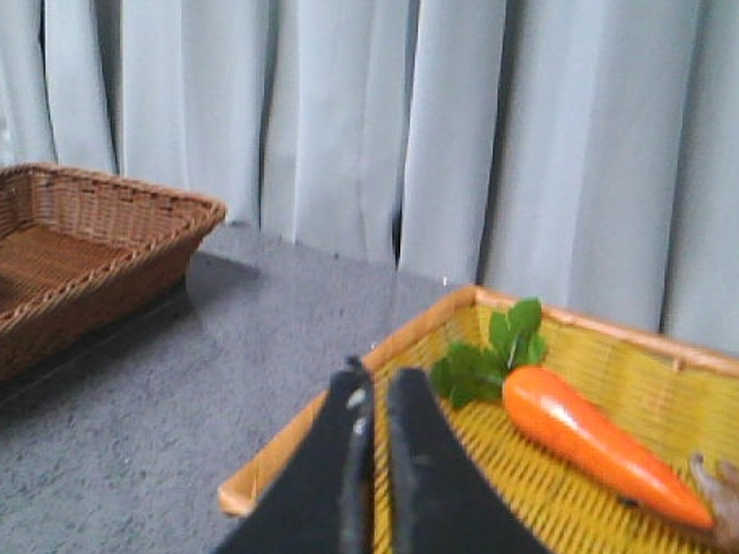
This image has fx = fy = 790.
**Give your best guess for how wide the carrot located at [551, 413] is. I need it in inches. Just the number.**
1.2

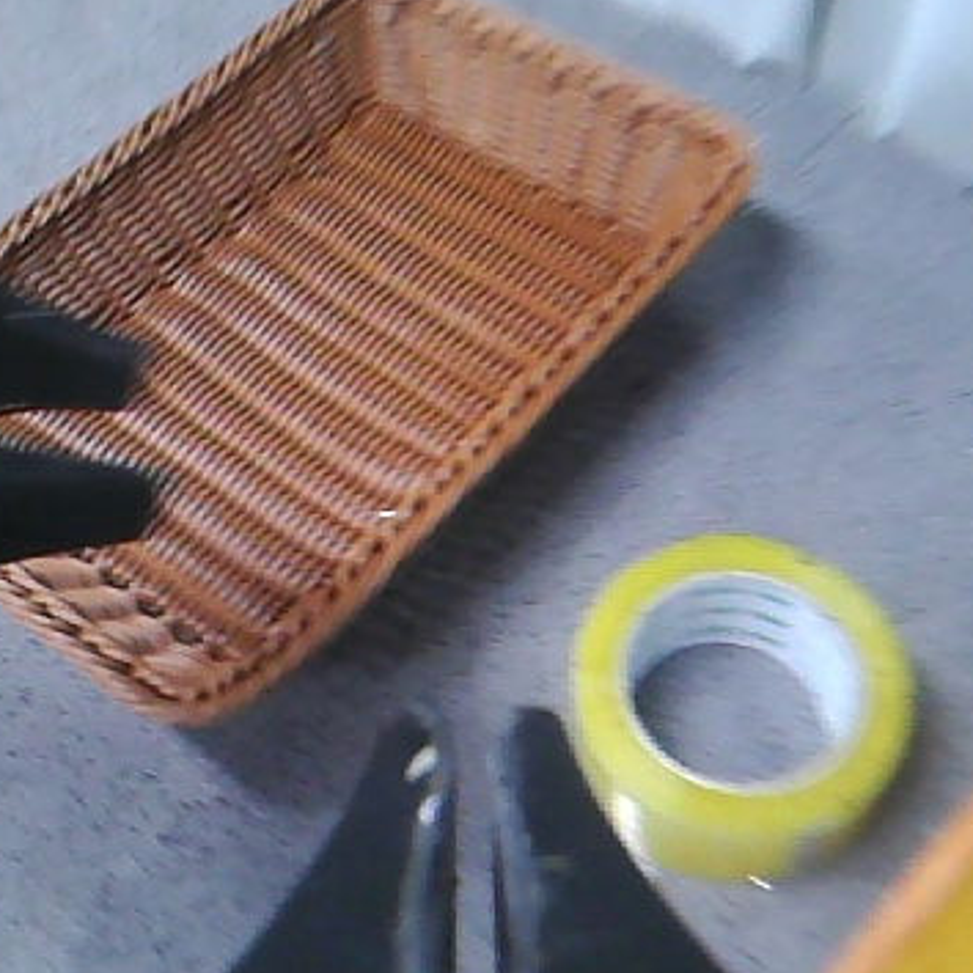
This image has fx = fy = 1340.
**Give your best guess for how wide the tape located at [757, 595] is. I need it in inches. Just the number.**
4.3

